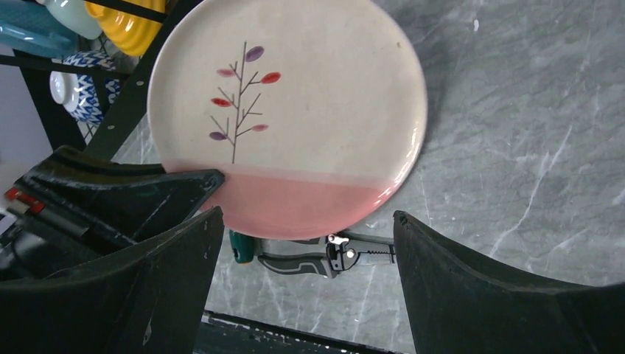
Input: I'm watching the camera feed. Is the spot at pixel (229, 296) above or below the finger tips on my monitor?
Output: In the photo, the spot at pixel (229, 296) is below the finger tips.
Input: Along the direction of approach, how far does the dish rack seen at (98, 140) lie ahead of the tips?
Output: For the fingertips to be even with the dish rack seen at (98, 140), the arm must advance 24.7 cm.
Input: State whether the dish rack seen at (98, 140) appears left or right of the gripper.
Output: With the gripper as reference, the dish rack seen at (98, 140) sits to the left.
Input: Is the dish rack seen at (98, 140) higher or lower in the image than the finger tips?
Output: The dish rack seen at (98, 140) is higher in the image.
